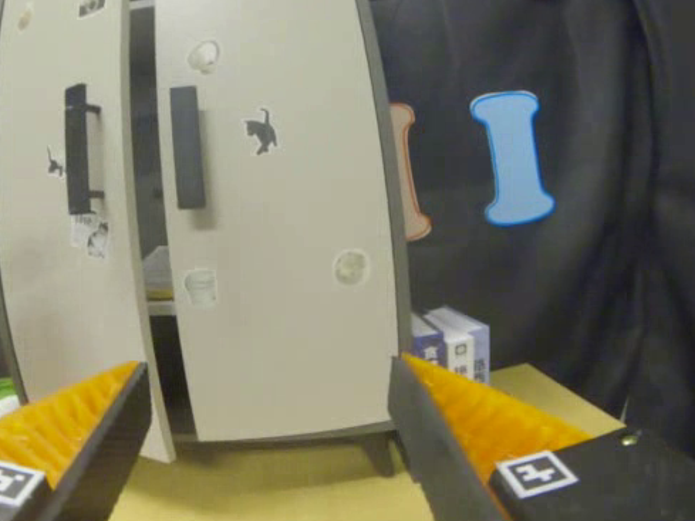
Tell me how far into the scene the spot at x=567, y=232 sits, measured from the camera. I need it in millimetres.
939 mm

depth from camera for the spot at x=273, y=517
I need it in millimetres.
491 mm

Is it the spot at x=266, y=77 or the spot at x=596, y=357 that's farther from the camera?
the spot at x=596, y=357

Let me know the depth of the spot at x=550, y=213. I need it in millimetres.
930 mm

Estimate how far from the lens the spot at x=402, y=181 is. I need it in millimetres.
910 mm

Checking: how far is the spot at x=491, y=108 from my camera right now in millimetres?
887 mm

